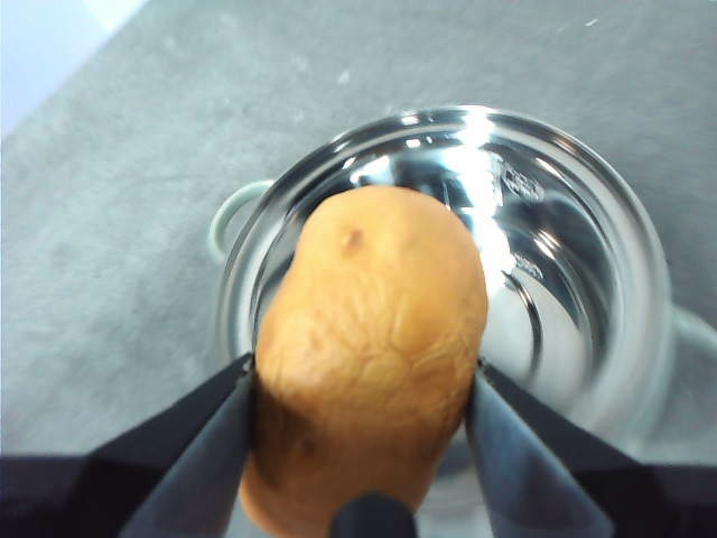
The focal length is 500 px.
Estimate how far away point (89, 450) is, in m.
0.427
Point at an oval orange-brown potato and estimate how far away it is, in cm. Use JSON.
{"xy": [374, 324], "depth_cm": 10.0}
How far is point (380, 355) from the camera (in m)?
0.099
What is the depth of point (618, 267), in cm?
25.0
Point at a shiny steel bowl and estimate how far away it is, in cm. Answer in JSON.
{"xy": [578, 330], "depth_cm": 30.7}
